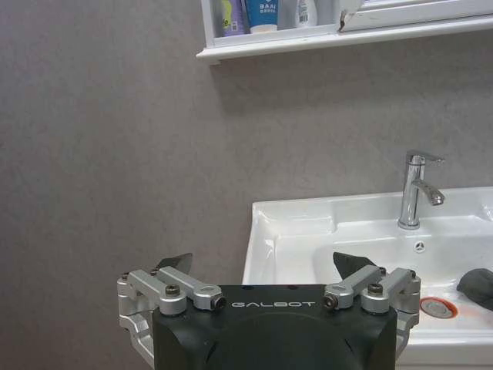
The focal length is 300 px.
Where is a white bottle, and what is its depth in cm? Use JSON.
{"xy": [305, 18], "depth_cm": 64.3}
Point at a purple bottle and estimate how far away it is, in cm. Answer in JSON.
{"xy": [233, 26], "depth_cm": 63.6}
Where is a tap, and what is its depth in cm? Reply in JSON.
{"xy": [414, 183], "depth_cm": 70.6}
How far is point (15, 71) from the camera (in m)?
0.798
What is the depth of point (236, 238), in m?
0.894
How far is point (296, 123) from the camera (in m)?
0.780
